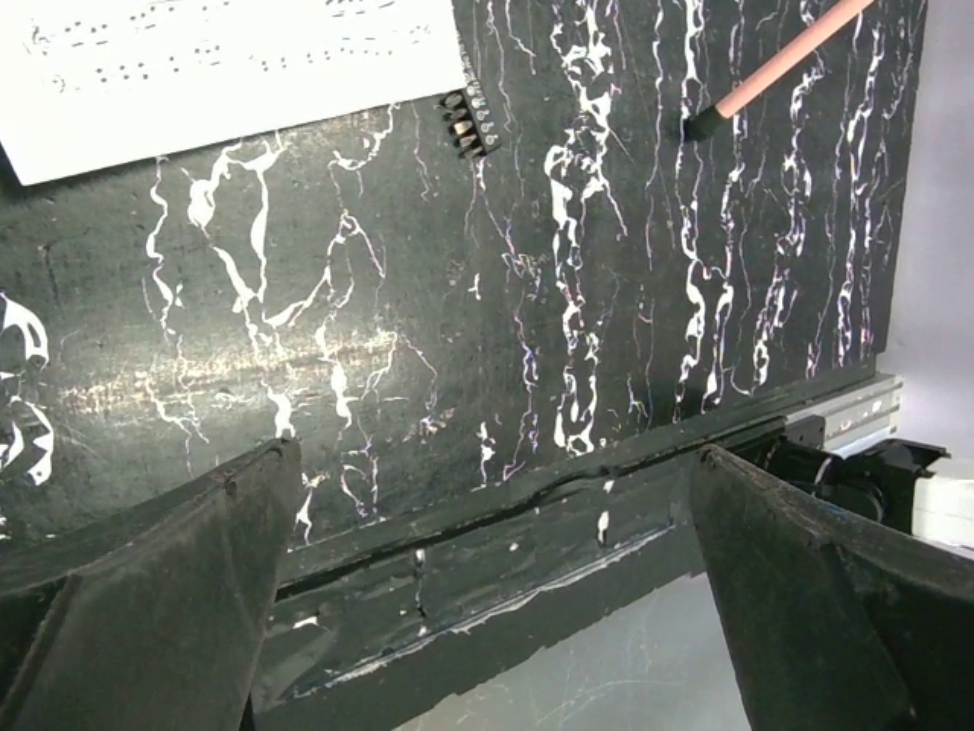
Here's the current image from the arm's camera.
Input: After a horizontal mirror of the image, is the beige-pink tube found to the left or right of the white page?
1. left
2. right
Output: 1
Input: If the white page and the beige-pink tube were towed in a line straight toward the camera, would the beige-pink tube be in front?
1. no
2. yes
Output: 1
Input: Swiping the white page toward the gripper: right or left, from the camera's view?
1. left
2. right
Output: 2
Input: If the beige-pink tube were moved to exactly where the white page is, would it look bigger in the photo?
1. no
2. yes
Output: 2
